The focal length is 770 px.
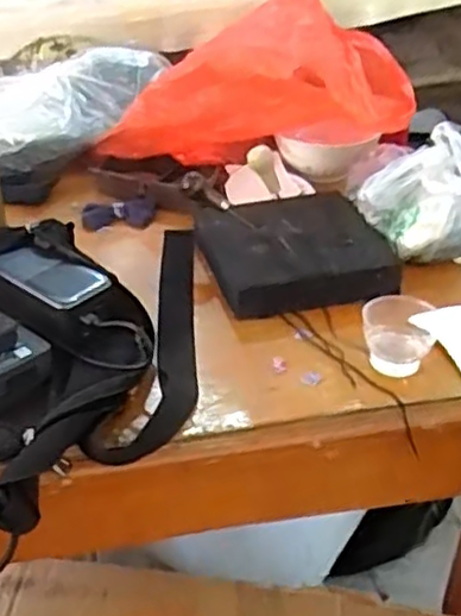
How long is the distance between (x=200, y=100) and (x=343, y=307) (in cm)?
28.5

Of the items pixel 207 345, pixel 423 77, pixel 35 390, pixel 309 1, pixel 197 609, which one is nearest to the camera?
pixel 35 390

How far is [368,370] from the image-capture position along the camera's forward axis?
0.600 metres

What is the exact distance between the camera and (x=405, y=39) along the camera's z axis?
3.748 ft

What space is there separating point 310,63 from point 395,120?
100 mm

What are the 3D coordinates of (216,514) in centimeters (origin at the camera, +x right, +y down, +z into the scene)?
(-1.1, 16.1, 59.7)

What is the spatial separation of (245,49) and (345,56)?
9.3 cm

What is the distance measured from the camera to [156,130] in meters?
0.834

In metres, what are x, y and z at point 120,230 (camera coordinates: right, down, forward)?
(-0.112, -0.078, 0.775)

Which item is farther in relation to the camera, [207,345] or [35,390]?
[207,345]

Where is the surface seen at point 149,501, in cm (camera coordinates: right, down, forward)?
(-6.0, 14.1, 55.3)

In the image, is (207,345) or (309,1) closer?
(207,345)

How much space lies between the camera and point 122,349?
1.971ft

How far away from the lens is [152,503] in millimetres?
557

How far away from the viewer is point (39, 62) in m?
0.930

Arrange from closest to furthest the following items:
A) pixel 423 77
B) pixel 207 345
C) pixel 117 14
pixel 207 345 < pixel 117 14 < pixel 423 77

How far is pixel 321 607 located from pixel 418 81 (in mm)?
802

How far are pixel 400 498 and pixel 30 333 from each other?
0.325m

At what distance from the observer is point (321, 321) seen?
0.654 m

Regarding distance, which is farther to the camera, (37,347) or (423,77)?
(423,77)

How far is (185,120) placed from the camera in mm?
821

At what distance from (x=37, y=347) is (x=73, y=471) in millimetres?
105

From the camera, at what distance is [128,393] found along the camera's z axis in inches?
21.69
